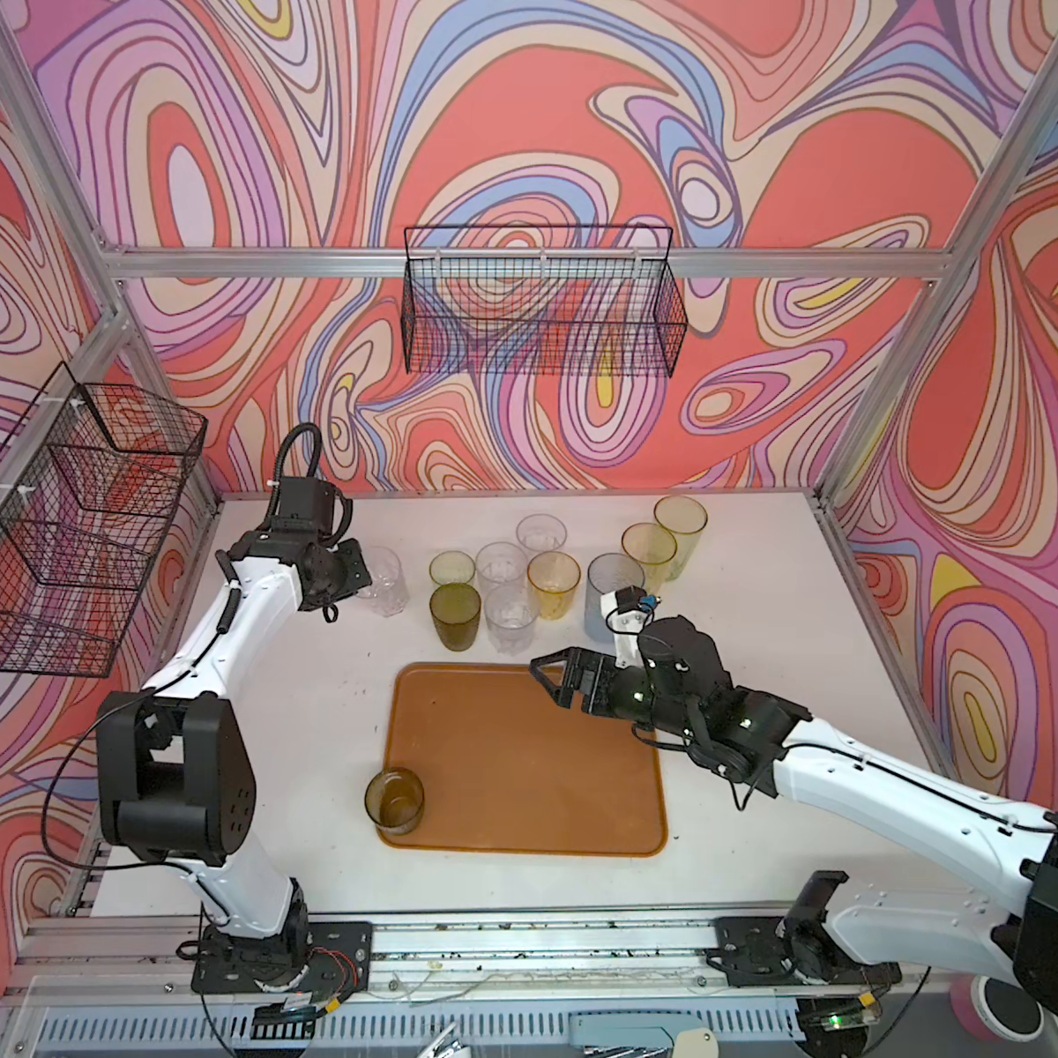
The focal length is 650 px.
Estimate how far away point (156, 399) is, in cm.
84.0
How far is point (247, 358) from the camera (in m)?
1.043
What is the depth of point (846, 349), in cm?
104.8
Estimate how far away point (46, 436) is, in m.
0.761
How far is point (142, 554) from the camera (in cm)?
72.6
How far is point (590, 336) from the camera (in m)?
1.030
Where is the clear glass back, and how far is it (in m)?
(538, 532), 1.125 m
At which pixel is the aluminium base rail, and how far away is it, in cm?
(119, 958), 76.7 cm
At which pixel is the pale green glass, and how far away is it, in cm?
(446, 568), 103.8 cm
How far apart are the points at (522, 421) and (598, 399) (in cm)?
13.8
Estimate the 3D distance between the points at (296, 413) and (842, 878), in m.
1.029
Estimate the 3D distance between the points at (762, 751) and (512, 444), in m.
0.767
